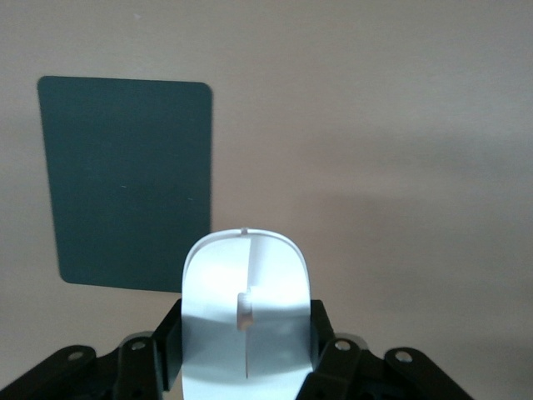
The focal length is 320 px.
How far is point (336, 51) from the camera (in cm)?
27.3
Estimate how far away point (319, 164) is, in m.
0.297
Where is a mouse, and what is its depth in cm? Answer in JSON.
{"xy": [246, 312], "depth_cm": 13.3}
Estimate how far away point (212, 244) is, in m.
0.134
